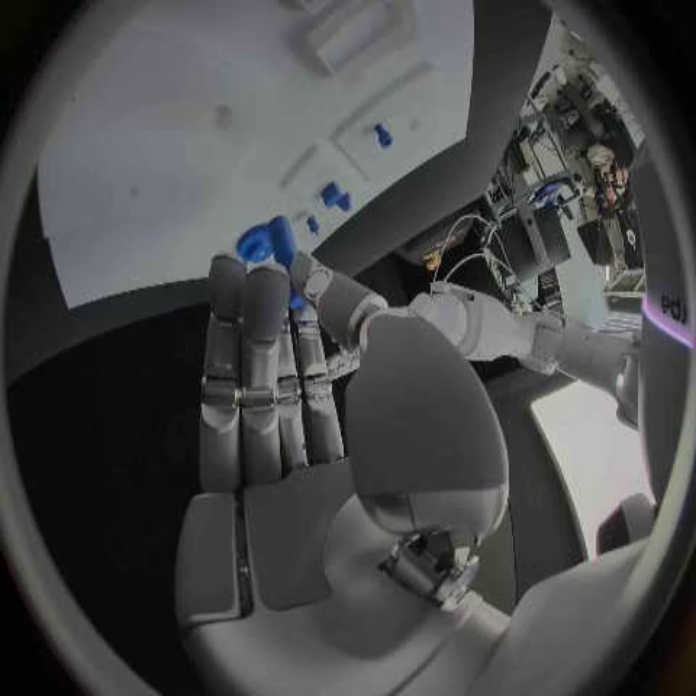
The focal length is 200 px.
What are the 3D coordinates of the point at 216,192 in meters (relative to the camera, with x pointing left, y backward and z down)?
(0.115, -0.134, -0.114)

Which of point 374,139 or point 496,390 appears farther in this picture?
point 496,390

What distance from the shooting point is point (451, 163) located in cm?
26.0

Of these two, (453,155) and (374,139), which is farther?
(453,155)

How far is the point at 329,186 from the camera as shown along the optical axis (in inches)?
7.93

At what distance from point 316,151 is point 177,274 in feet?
0.678

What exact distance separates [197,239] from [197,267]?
0.166ft

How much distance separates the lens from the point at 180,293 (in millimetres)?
226

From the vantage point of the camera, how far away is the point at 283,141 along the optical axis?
0.127 metres

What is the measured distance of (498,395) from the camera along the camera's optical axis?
2003 millimetres

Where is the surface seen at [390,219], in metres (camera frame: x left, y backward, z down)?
(-0.115, -0.419, -0.244)

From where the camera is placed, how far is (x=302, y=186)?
0.618 ft

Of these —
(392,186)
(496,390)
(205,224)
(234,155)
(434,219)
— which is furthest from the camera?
(496,390)

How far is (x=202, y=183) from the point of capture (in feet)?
0.381

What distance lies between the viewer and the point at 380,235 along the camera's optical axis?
502 millimetres

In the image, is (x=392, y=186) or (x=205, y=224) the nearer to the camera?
(x=205, y=224)

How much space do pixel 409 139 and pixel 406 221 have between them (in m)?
0.317

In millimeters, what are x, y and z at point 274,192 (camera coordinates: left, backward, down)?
(74, -178, -135)

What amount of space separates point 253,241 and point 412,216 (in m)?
0.426

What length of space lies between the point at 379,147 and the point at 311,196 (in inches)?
3.72

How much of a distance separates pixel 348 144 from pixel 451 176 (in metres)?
0.291

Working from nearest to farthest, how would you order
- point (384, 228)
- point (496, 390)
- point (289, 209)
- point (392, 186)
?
point (289, 209), point (392, 186), point (384, 228), point (496, 390)

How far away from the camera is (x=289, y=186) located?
0.179m
